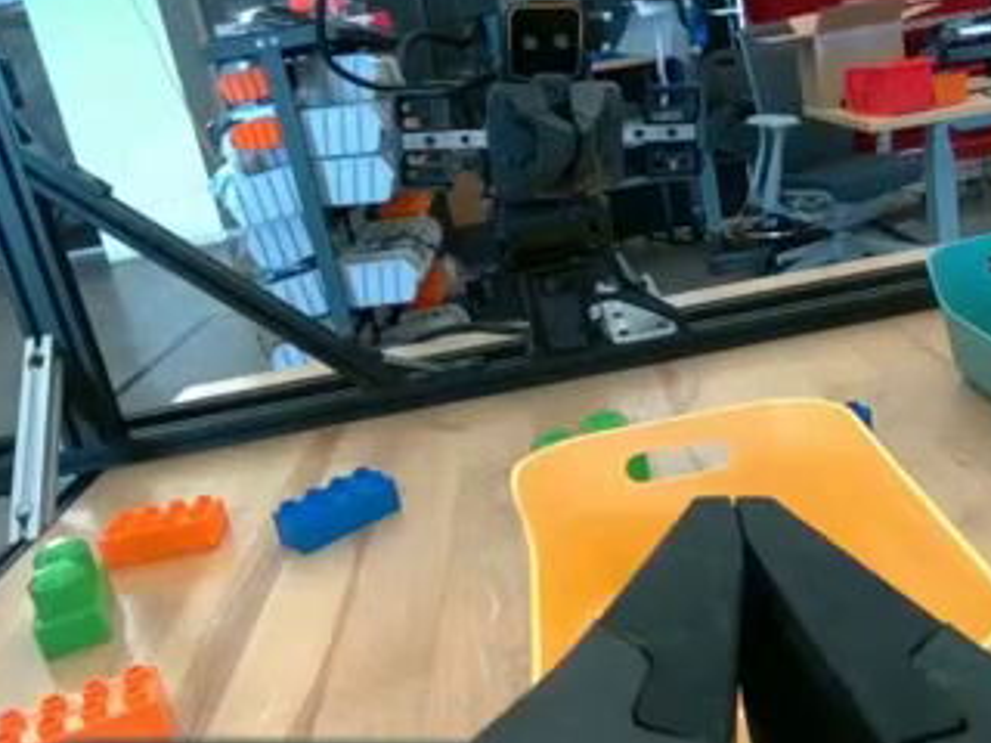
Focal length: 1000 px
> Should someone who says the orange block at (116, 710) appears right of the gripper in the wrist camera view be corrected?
yes
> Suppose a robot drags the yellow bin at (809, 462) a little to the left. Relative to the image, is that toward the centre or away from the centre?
toward the centre
